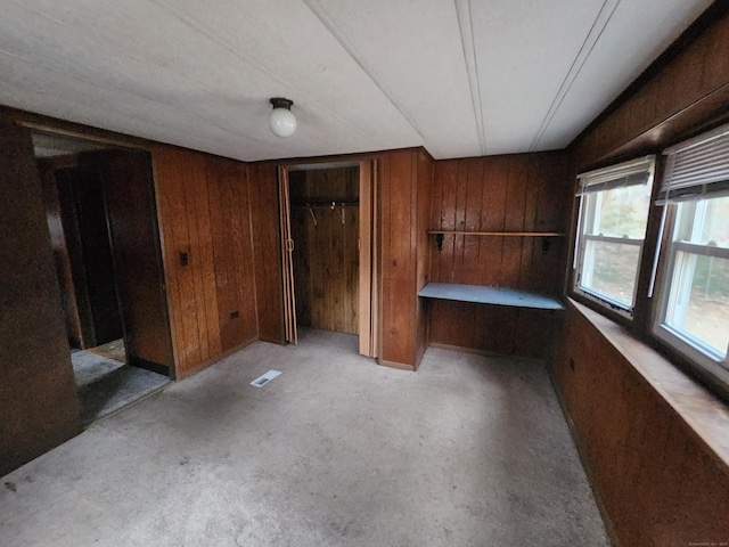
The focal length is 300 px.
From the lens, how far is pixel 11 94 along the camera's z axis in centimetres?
153

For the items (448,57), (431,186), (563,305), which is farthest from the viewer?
(431,186)

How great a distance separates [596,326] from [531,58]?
1.48m

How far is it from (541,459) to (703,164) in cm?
174

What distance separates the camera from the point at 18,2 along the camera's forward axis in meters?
0.87

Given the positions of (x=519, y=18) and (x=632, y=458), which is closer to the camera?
(x=519, y=18)

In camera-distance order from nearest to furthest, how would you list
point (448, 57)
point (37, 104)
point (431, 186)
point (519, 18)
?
point (519, 18) → point (448, 57) → point (37, 104) → point (431, 186)

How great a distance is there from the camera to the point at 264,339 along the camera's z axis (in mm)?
3744

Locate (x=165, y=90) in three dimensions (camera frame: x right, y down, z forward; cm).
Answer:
(-99, -91, 148)

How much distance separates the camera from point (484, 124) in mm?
2025

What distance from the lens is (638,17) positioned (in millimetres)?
957

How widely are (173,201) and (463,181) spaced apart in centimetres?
282

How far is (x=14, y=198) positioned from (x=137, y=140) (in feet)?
2.95

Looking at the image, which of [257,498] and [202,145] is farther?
[202,145]

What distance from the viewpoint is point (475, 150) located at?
279cm

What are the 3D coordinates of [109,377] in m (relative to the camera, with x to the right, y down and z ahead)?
(-2.45, 1.00, 2.84)

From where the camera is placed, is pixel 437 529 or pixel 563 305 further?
pixel 563 305

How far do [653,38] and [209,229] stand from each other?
10.9 ft

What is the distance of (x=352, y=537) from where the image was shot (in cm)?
140

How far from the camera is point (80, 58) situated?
117 centimetres

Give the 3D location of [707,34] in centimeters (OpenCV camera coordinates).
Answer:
(115, -80, 99)

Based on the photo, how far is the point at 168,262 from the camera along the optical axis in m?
2.66

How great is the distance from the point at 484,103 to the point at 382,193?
50.8 inches
